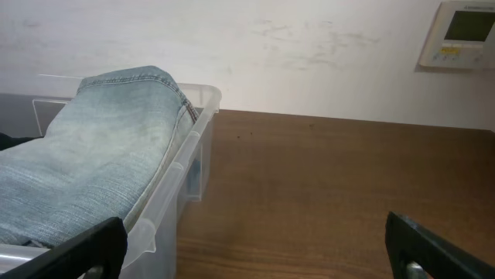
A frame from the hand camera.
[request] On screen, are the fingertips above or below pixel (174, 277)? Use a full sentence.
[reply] In the 2D image, the fingertips are above pixel (174, 277).
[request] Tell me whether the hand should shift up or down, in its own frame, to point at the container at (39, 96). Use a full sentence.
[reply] Move the gripper down.
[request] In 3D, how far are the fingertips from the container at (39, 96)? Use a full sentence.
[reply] The container sits 16.9 inches from the gripper's fingertips.
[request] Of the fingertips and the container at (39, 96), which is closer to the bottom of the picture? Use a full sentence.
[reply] The fingertips are nearer the bottom of the picture than the container at (39, 96).
